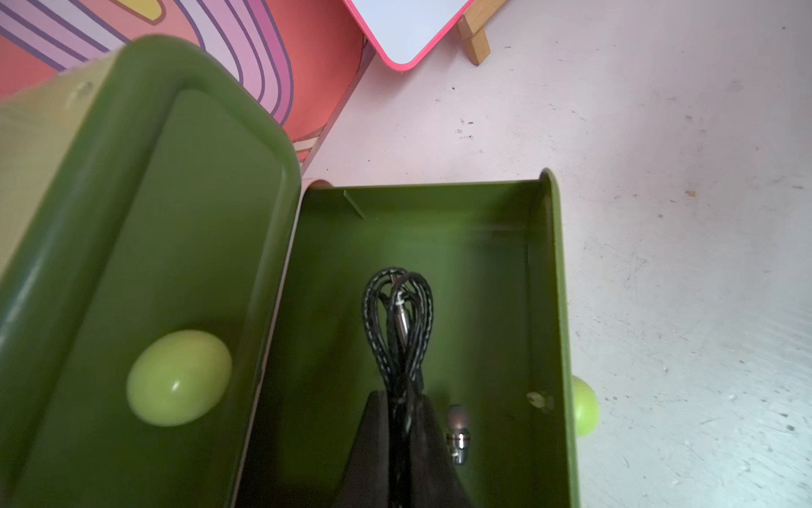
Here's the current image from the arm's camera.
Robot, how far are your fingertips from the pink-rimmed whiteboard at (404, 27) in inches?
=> roughly 11.9 inches
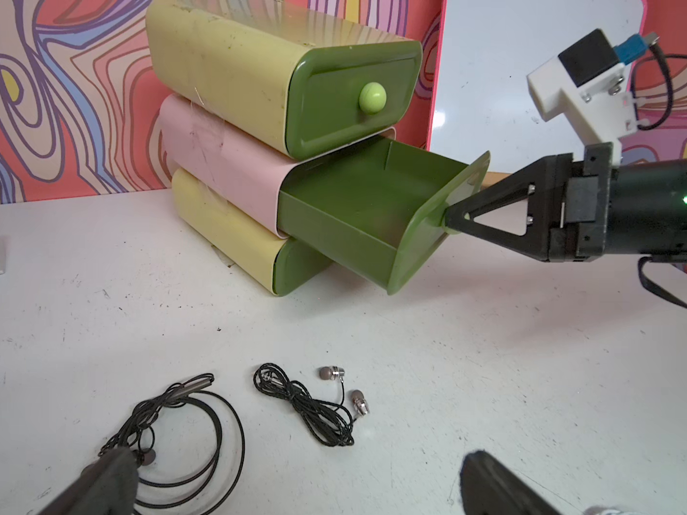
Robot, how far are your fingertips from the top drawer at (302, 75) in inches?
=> roughly 9.1 inches
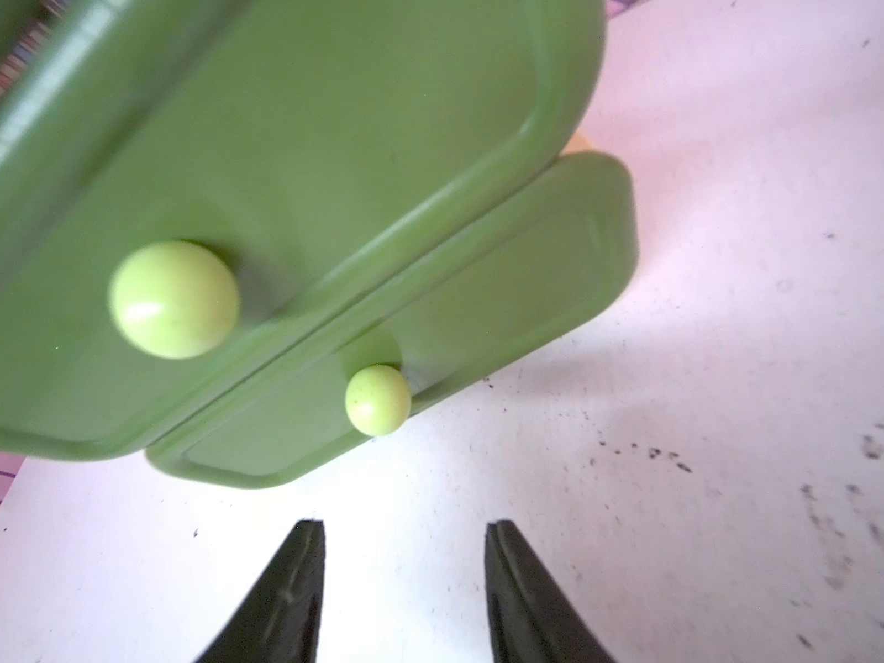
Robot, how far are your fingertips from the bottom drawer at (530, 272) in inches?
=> roughly 3.0 inches
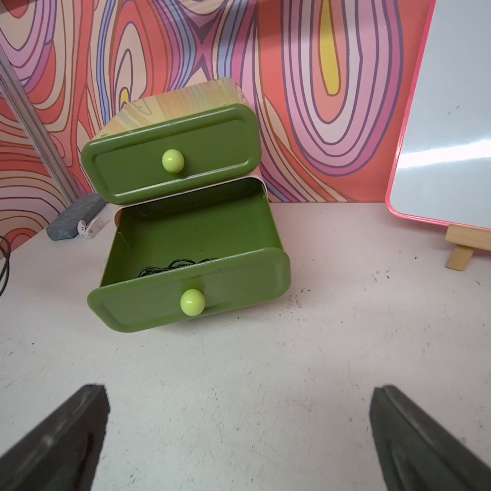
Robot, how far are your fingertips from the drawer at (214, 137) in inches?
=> roughly 10.9 inches
